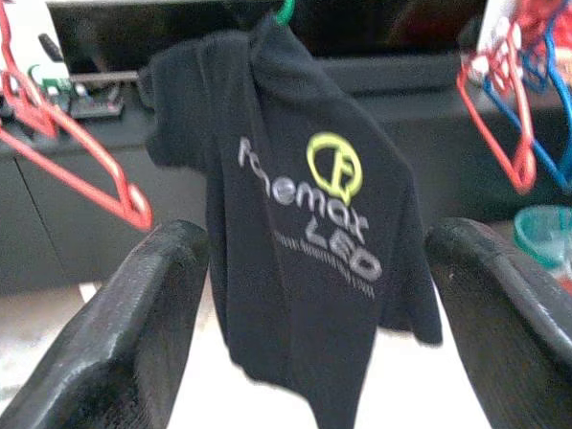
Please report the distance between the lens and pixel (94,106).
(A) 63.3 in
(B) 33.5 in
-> B
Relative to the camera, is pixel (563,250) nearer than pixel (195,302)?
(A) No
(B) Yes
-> A
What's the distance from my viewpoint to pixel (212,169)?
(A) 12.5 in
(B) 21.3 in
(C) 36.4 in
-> B
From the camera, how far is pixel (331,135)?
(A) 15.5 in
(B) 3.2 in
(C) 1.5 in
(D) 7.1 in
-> A
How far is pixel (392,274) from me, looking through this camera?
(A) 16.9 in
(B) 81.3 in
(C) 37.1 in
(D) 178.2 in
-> A
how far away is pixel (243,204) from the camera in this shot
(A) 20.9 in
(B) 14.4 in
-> A
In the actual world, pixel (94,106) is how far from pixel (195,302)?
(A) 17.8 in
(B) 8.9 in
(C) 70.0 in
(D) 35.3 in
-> D
